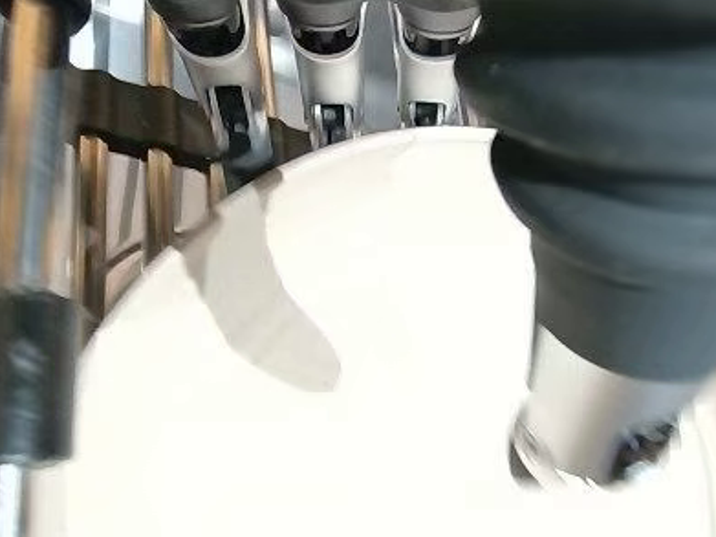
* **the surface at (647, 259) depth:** 6.0cm.
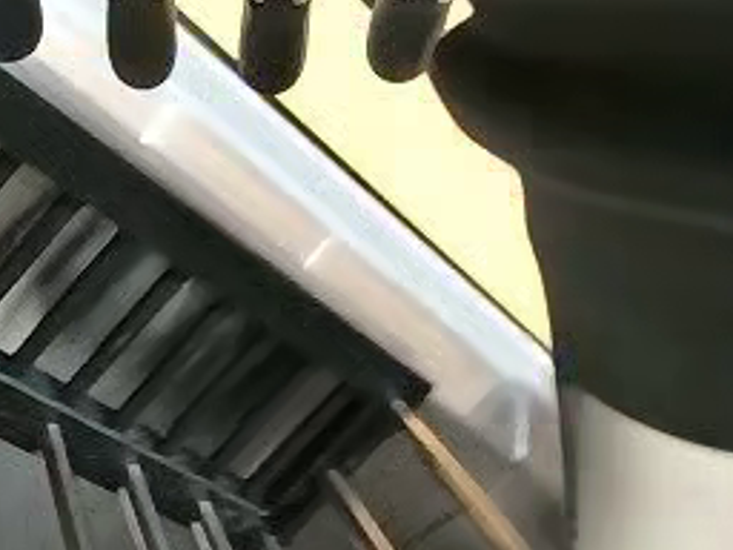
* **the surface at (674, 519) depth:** 7.8cm.
